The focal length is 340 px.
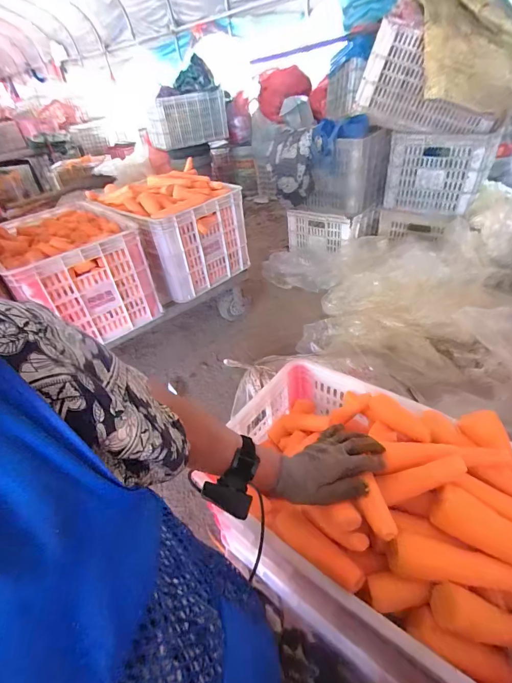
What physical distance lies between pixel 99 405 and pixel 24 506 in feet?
0.194

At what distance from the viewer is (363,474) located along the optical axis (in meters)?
0.463

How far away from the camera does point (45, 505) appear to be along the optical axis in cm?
16.6

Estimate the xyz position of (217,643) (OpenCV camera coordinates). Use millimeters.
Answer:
(-27, 208, 234)

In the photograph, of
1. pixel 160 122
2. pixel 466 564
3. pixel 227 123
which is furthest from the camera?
pixel 227 123

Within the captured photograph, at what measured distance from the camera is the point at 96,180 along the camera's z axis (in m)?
2.329

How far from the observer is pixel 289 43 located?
216.7 centimetres

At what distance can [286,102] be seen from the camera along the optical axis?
1.985 metres

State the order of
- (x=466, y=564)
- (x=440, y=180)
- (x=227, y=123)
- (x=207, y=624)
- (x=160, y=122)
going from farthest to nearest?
1. (x=227, y=123)
2. (x=160, y=122)
3. (x=440, y=180)
4. (x=466, y=564)
5. (x=207, y=624)

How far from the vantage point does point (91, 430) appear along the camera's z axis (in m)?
0.201

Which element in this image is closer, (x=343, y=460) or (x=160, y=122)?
(x=343, y=460)

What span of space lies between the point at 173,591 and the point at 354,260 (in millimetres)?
1359

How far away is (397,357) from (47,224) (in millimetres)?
1193

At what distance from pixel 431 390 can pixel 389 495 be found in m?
0.627

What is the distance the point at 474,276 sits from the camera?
42.83 inches

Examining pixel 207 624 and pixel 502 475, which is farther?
pixel 502 475

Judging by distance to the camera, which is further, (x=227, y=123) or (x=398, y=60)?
(x=227, y=123)

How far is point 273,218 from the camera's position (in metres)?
2.191

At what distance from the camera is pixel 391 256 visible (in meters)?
1.225

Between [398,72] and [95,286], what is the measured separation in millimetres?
1194

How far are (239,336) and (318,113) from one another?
4.990 ft

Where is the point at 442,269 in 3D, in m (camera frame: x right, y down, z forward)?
(0.615, -0.238, 1.118)

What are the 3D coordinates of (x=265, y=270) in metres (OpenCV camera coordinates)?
(0.044, -0.333, 1.597)
